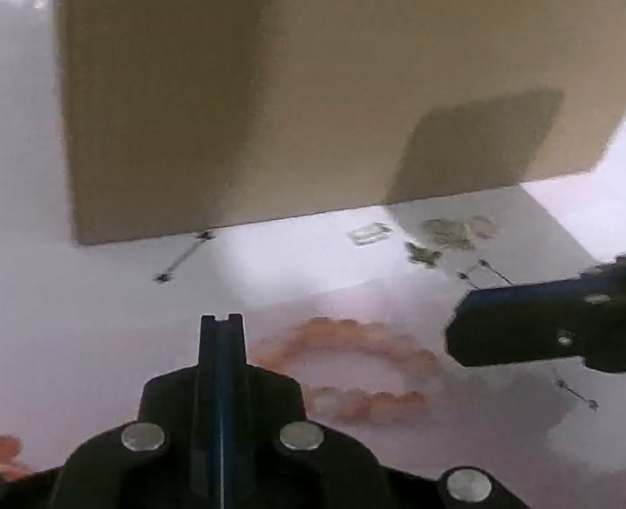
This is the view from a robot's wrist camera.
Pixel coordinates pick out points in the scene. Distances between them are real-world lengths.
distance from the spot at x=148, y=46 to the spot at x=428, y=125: 11.2 centimeters
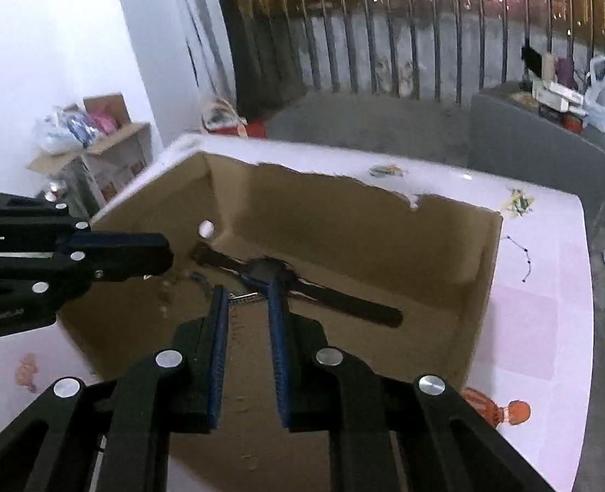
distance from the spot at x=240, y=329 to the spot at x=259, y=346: 2.6 centimeters
